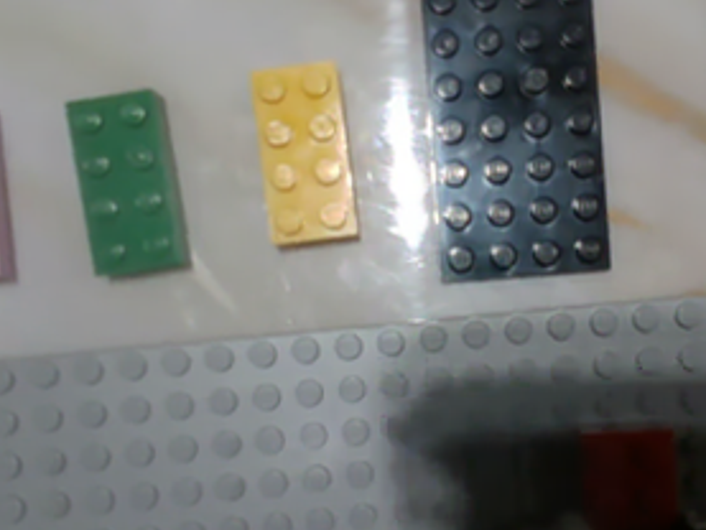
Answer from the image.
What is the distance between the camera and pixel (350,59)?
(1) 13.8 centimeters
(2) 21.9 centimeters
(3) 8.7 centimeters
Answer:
2
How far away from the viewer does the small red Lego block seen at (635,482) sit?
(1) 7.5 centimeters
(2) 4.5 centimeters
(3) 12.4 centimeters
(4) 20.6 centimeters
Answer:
4
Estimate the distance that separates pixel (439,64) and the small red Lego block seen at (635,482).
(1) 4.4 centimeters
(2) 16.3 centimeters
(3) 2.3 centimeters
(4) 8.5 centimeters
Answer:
4
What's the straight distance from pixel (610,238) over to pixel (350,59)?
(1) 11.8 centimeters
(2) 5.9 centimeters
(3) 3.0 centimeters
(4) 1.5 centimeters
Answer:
2
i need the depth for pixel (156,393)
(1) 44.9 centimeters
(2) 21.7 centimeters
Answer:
2
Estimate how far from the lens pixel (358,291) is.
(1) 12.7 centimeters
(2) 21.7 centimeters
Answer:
2
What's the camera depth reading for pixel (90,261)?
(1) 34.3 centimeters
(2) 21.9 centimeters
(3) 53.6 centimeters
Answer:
2
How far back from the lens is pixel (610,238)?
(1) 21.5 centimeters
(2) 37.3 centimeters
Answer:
1
